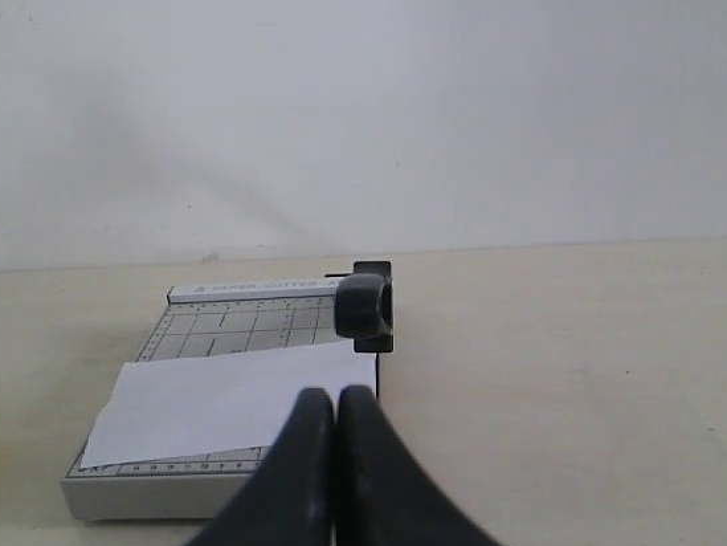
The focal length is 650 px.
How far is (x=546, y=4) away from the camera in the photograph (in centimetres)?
57.4

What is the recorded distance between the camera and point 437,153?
0.643 metres

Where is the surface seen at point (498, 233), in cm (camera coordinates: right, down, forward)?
(14.0, -4.1, 68.2)

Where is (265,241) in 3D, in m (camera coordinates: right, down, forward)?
(-0.106, -0.034, 0.702)

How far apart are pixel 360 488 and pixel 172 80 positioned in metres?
0.607

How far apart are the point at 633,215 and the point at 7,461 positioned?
58.9 cm

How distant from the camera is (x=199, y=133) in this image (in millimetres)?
646

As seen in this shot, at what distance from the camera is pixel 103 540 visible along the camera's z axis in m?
0.384

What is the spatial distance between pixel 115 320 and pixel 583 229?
0.472m

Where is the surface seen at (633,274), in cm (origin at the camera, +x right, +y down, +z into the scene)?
(24.9, 0.2, 61.7)

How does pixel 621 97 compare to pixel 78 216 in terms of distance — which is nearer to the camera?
pixel 621 97

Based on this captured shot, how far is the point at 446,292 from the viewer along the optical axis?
61.5 cm

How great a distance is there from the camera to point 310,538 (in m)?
0.072

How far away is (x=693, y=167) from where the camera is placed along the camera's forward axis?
638mm

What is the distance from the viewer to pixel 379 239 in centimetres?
69.3

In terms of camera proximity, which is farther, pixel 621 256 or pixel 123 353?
pixel 621 256

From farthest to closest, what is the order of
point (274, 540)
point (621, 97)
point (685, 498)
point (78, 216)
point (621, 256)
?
point (78, 216) → point (621, 256) → point (621, 97) → point (685, 498) → point (274, 540)

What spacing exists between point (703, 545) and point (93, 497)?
1.099 ft

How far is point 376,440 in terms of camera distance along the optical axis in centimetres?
9.5

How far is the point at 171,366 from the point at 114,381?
3.42 inches

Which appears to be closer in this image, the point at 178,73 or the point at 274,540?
the point at 274,540

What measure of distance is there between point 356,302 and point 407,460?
15.9 centimetres

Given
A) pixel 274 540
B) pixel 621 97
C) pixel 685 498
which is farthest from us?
pixel 621 97
